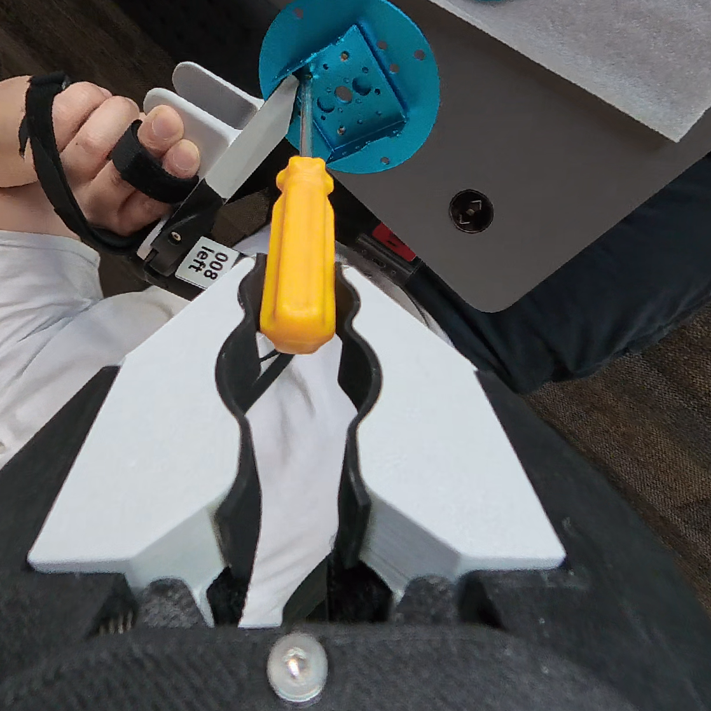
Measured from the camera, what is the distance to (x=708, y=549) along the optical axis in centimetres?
133.3

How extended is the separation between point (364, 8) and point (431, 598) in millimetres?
193

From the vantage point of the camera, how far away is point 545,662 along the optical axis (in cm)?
5.5

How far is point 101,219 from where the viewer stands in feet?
0.887

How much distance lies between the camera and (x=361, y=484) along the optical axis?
2.96 inches

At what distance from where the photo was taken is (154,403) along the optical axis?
0.085 meters

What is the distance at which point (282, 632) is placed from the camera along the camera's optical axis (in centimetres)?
5.5

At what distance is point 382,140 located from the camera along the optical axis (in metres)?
0.217

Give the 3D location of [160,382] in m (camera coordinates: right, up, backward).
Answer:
(-0.036, -0.004, -0.089)

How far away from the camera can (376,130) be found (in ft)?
0.695

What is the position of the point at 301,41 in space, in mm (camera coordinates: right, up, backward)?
(-23, 125, -190)

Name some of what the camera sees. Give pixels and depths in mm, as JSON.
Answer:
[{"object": "yellow screwdriver", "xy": [299, 255], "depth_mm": 126}, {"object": "grey table", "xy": [575, 196], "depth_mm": 358}]
